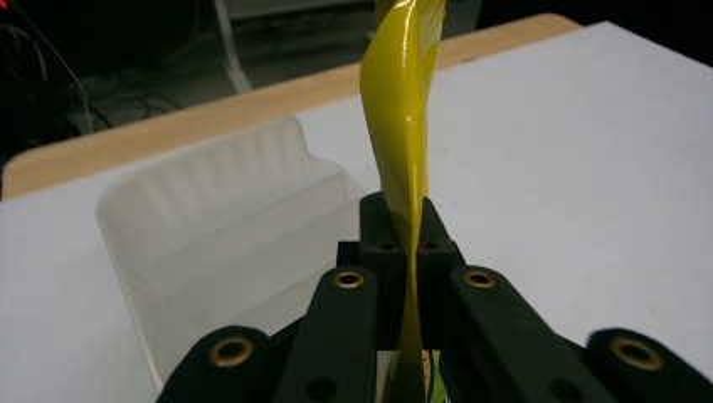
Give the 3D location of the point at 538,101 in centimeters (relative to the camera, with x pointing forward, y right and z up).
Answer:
(41.1, 20.6, 11.4)

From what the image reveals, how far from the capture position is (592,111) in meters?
0.402

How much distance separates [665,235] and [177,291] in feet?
1.230

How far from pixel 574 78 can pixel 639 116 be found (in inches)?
3.44

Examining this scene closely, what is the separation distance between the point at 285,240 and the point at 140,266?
0.318 ft

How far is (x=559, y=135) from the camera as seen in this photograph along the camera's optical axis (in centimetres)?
37.4

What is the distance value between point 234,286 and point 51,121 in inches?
56.55

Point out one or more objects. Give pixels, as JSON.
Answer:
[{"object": "clear tub", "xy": [219, 244]}]

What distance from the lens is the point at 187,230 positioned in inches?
9.64

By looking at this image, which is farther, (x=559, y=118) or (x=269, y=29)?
(x=269, y=29)

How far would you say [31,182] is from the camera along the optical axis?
338 mm

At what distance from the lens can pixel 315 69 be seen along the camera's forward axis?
158.6cm

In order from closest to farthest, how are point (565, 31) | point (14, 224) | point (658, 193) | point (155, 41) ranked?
point (14, 224)
point (658, 193)
point (565, 31)
point (155, 41)

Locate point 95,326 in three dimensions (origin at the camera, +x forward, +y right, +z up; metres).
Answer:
(0.236, -0.171, -0.082)

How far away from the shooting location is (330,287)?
0.070 metres

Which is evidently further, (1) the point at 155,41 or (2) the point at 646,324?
(1) the point at 155,41

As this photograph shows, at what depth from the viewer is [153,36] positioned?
143.9 cm

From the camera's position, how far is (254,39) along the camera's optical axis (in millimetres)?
1741
